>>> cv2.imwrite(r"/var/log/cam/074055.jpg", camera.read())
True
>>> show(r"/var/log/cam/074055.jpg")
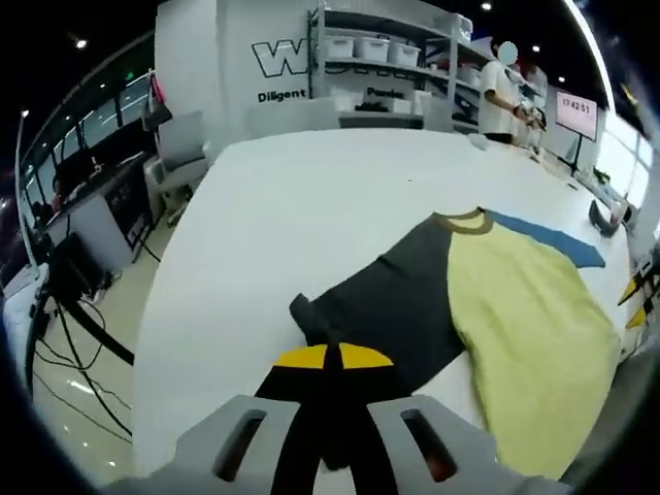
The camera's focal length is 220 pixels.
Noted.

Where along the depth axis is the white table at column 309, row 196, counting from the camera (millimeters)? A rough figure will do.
390
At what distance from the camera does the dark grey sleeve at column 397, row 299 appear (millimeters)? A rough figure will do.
218
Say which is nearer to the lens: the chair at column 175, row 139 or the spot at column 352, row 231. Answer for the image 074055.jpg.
spot at column 352, row 231
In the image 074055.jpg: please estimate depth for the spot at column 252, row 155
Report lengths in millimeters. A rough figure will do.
627
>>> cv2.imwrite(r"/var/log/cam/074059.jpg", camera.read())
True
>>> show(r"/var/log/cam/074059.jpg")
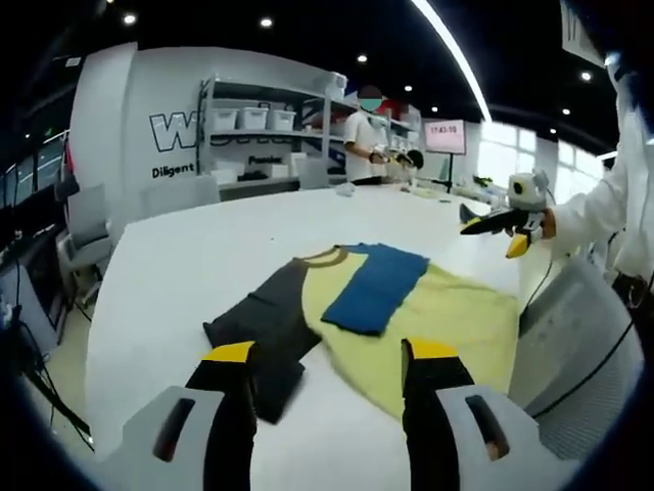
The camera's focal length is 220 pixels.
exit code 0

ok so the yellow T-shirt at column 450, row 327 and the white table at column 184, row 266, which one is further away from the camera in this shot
white table
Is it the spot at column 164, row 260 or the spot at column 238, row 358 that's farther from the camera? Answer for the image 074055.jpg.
spot at column 164, row 260
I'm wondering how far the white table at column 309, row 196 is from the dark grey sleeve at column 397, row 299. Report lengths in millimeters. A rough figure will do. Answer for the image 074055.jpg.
252
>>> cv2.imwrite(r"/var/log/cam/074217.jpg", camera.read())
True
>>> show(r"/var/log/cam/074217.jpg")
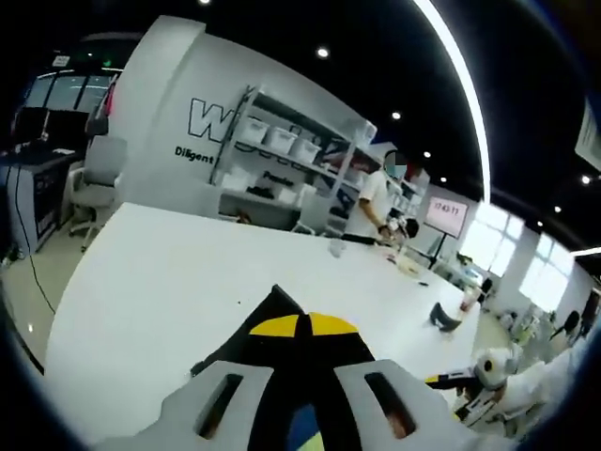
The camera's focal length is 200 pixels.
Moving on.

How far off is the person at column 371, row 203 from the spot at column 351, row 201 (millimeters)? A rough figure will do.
2188
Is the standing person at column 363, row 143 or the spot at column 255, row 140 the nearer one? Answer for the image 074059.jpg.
standing person at column 363, row 143
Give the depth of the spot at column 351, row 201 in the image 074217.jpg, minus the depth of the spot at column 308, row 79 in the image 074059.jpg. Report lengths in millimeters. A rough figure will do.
1050
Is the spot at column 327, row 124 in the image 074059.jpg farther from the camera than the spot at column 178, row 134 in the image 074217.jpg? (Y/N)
Y
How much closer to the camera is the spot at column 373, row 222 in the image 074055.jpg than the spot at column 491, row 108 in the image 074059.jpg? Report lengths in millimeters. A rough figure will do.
2796
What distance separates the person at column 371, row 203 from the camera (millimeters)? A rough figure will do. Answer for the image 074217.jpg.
1641
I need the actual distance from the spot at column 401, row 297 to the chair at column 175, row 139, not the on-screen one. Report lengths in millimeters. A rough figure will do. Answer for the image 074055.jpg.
2246
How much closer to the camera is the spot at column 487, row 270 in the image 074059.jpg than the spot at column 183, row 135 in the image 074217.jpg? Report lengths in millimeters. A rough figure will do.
1493
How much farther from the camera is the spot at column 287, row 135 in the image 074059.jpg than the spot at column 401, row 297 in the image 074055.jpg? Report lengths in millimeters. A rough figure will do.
2117
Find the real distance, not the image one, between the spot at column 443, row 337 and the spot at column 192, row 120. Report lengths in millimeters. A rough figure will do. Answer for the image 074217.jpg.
2945
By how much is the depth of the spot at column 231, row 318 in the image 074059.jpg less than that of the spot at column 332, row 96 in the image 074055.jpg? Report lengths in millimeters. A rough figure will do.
1532
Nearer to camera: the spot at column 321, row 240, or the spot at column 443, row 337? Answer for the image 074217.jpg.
spot at column 443, row 337
